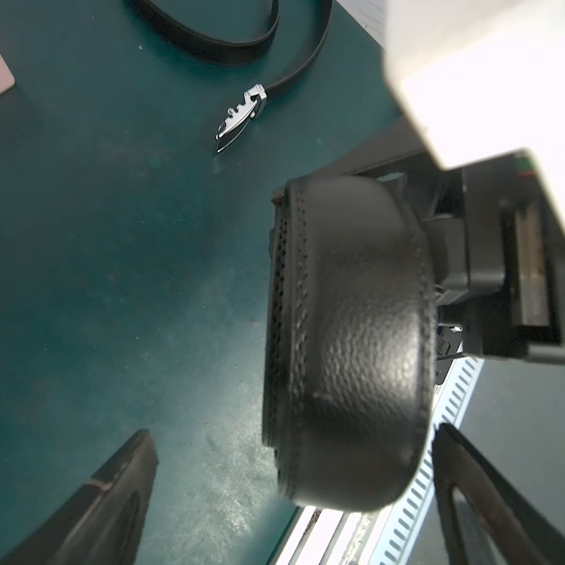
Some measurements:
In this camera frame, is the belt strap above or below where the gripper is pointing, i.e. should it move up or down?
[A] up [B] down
A
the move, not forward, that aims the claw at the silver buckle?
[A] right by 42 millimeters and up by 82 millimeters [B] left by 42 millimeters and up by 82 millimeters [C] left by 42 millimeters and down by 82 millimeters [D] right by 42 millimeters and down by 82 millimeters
B
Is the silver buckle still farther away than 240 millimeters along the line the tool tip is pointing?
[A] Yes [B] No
A
